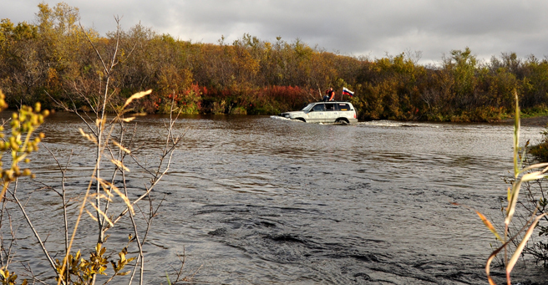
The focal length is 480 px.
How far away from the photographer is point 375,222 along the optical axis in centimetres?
686

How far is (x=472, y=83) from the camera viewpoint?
3922 centimetres

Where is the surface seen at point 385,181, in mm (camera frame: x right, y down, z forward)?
(2387, 839, 10138)

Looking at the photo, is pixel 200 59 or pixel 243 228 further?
pixel 200 59

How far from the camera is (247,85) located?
39.2m

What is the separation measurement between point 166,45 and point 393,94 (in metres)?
23.9

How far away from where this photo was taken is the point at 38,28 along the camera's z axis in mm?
46750

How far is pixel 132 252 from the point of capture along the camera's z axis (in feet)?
17.8

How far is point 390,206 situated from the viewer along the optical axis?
788 centimetres

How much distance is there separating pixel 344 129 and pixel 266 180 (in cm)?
1567

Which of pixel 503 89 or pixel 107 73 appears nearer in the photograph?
pixel 107 73

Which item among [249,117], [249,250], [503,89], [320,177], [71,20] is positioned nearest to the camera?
[249,250]

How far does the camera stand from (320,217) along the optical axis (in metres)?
7.14

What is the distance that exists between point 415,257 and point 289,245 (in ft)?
4.90

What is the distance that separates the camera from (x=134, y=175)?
10235 millimetres

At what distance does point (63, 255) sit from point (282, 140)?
13.2 metres

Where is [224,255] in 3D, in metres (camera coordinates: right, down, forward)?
(-0.55, 1.27, 5.47)

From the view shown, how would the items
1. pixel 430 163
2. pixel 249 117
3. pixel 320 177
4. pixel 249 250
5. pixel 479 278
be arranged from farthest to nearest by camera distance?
pixel 249 117
pixel 430 163
pixel 320 177
pixel 249 250
pixel 479 278

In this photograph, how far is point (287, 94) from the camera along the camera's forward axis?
39.6m

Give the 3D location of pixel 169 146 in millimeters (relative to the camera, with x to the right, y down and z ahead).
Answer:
(-3105, 123, 14624)

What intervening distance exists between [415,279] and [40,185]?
22.6 feet

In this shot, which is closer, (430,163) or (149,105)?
(430,163)

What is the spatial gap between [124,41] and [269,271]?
135 feet
